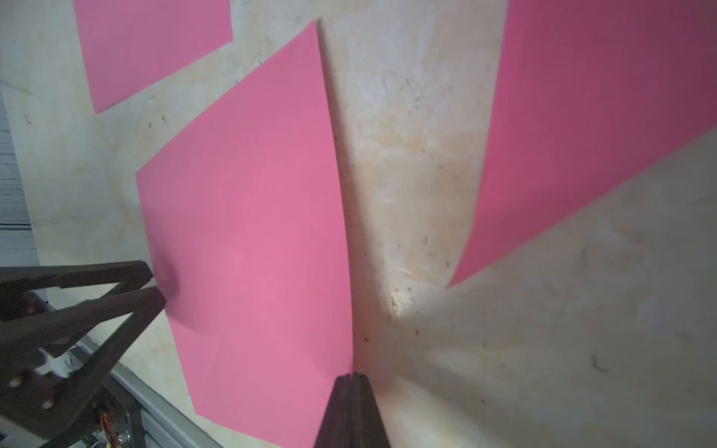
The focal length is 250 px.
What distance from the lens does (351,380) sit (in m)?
0.089

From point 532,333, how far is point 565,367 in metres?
0.012

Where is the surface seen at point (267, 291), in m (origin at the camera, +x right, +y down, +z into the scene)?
(-0.044, 0.026, 0.128)

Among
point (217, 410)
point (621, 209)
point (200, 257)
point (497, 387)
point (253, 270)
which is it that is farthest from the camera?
point (217, 410)

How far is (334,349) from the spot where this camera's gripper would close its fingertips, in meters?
0.023

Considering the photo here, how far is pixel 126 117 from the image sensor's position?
183 mm

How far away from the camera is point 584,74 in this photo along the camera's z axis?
62mm

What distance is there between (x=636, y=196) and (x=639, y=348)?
0.123ft

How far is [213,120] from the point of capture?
0.131 m

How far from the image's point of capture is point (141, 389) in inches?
10.07

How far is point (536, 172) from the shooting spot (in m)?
0.070

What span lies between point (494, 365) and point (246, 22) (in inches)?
6.51

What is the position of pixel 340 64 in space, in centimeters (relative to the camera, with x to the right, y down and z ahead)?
(-0.5, -6.0, 9.4)

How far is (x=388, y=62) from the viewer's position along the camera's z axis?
0.281 feet

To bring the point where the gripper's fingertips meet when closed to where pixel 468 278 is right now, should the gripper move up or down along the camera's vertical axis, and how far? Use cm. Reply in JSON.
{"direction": "up", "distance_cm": 3.8}

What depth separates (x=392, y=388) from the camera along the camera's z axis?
10.7 centimetres

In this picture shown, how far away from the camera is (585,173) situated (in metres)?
0.065

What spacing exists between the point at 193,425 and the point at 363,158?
0.845ft

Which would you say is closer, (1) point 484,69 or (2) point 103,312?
(1) point 484,69

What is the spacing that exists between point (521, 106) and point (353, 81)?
0.056 m

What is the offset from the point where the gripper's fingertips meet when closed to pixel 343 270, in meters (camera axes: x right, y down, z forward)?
(-0.005, -0.037, 0.011)

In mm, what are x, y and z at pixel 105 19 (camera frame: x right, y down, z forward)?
(-173, -142, 175)

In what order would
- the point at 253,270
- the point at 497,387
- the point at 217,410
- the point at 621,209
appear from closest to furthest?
the point at 621,209, the point at 497,387, the point at 253,270, the point at 217,410

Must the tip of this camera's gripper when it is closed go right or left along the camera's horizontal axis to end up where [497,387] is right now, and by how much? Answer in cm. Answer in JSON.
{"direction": "right", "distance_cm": 4.9}

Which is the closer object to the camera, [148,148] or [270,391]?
[270,391]

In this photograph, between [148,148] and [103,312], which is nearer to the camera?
[103,312]

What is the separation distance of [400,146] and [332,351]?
8.8 cm
